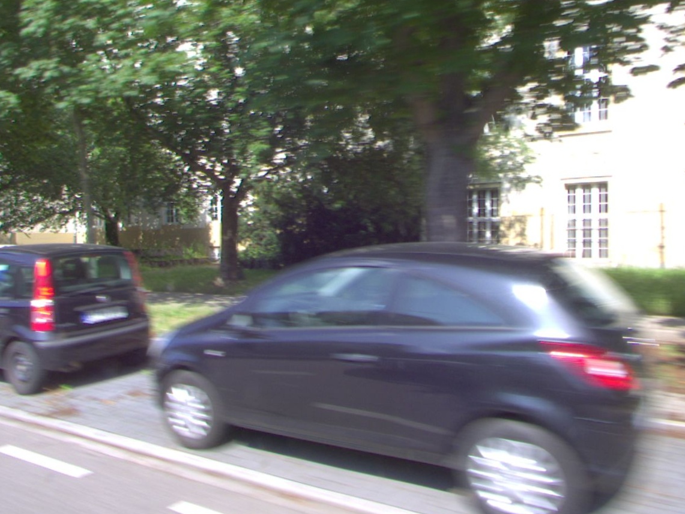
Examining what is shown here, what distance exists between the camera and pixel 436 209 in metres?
7.89

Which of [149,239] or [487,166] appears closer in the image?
[487,166]

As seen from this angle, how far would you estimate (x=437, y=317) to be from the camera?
14.4ft

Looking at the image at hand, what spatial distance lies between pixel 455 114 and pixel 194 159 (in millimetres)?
12758

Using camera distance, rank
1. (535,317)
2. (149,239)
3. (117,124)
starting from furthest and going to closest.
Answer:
(149,239), (117,124), (535,317)

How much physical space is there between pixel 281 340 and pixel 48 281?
12.2 ft

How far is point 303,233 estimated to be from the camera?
77.0ft

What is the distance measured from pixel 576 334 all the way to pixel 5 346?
591 centimetres

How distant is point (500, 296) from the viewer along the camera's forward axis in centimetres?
324

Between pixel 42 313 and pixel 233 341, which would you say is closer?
pixel 233 341

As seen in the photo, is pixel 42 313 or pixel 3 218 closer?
pixel 42 313

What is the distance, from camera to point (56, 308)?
622cm

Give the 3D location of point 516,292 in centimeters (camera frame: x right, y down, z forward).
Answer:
(95, 19, 321)

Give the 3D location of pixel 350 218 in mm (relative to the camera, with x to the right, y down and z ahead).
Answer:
(336, -1453, 22954)

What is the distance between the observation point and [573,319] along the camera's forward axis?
124 inches

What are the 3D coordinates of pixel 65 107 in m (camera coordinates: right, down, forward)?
(-4.43, -2.31, 9.51)

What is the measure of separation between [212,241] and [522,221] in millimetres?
19443

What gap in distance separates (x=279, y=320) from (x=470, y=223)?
439 centimetres

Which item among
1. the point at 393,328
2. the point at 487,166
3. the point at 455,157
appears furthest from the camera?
the point at 487,166

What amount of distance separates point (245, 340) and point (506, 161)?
22.2 m

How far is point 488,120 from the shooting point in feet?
25.2

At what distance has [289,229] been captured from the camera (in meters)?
23.9

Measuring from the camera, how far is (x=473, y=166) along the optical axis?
313 inches
